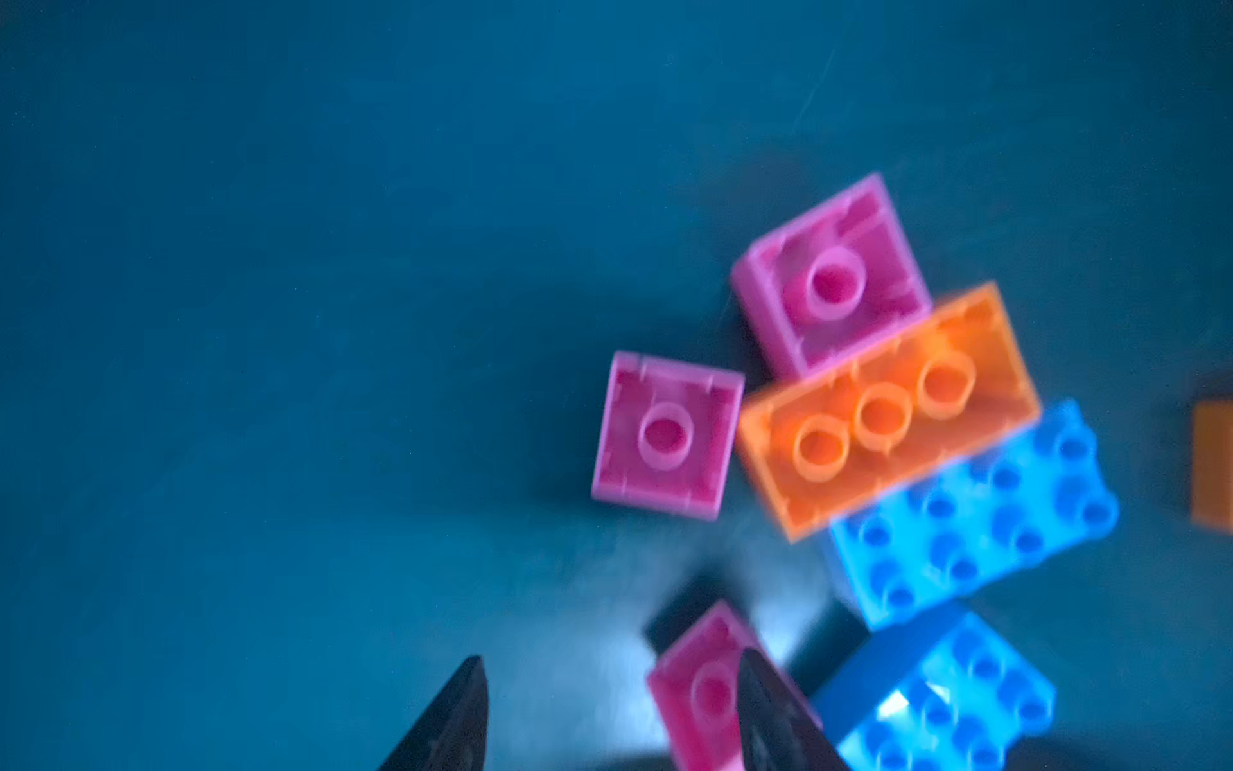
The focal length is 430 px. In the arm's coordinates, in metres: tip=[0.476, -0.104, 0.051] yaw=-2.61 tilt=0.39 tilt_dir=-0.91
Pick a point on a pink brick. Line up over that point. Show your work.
Pink brick: at (670, 410)
Going straight down, the gripper lands at: (610, 586)
Error right in the image ≈ 0.016 m
Error up in the image ≈ 0.052 m
Image right, in the arm's axes = (cos(yaw), sin(yaw)) = (cos(-2.61), sin(-2.61)) = (-0.862, -0.507)
Image up, in the arm's axes = (-sin(yaw), cos(yaw)) = (0.507, -0.862)
Move = error right × image right + error up × image up = 0.016 × (-0.862, -0.507) + 0.052 × (0.507, -0.862) = (0.013, -0.053) m
Goal = tip + move = (0.476, -0.104) + (0.013, -0.053) = (0.489, -0.157) m
Distance to move = √(0.013² + (-0.053)²) = 0.055 m
Lined up before moving (within 0.02 m)? 0.055 ≥ 0.02, so no
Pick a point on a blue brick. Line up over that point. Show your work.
Blue brick: at (1021, 502)
Going straight down, the gripper lands at: (610, 586)
Error right in the image ≈ 0.103 m
Error up in the image ≈ 0.031 m
Image right, in the arm's axes = (cos(yaw), sin(yaw)) = (cos(-2.61), sin(-2.61)) = (-0.862, -0.507)
Image up, in the arm's axes = (-sin(yaw), cos(yaw)) = (0.507, -0.862)
Move = error right × image right + error up × image up = 0.103 × (-0.862, -0.507) + 0.031 × (0.507, -0.862) = (-0.073, -0.079) m
Goal = tip + move = (0.476, -0.104) + (-0.073, -0.079) = (0.403, -0.183) m
Distance to move = √((-0.073)² + (-0.079)²) = 0.108 m
Lined up before moving (within 0.02 m)? 0.108 ≥ 0.02, so no
